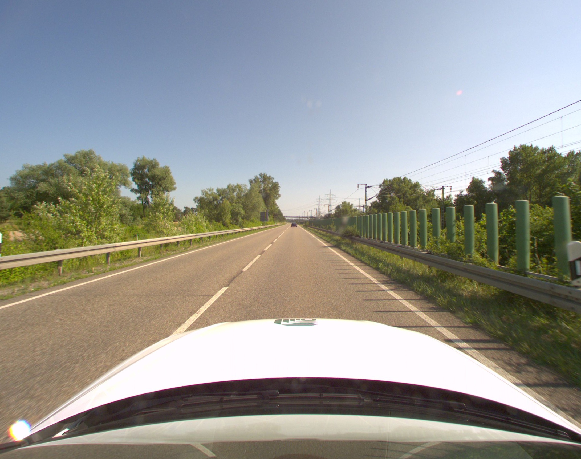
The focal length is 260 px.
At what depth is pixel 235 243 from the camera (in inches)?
733

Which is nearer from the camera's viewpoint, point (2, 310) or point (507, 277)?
point (507, 277)

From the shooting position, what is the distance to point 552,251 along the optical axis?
657 centimetres

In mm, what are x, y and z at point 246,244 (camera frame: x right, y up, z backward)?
(-3049, -1009, -17912)

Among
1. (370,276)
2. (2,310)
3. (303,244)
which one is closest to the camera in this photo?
(2,310)

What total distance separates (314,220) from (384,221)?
38.9 metres

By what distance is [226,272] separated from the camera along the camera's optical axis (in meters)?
8.02

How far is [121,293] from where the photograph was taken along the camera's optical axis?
5.72m

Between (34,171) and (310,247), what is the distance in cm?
5686

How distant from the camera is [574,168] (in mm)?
57044

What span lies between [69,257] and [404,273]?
9.62 metres

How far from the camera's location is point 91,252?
28.4 feet

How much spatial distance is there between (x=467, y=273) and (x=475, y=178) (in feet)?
267

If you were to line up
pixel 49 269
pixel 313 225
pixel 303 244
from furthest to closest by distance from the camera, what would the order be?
pixel 313 225 → pixel 303 244 → pixel 49 269

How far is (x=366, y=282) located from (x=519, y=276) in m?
2.88

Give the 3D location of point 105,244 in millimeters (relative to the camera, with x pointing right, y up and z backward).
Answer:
(-7011, -556, -9865)

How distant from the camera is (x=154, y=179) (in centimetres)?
7025

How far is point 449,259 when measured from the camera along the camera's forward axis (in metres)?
5.84

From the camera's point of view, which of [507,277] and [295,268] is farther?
[295,268]

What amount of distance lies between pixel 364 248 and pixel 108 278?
1046 cm

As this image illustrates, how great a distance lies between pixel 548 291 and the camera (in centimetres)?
365

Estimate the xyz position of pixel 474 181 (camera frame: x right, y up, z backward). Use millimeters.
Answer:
(49358, 12703, -68922)
